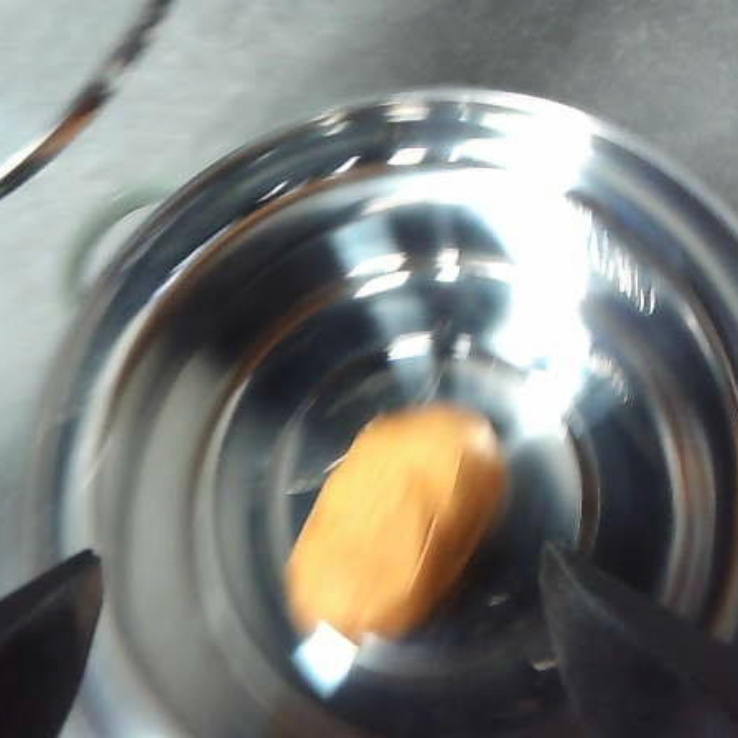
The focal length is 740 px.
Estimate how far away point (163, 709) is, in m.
0.238
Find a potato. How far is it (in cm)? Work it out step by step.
Pixel: (399, 521)
Endpoints: (333, 626), (464, 409)
Apparent size = √((464 - 333)² + (626 - 409)²) = 253 px
Actual size ≈ 8.6 cm
Depth = focal length × actual size / apparent size = 740 × 8.6 / 253 = 25.2 cm
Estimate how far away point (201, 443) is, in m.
0.321
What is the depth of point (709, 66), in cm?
36.1
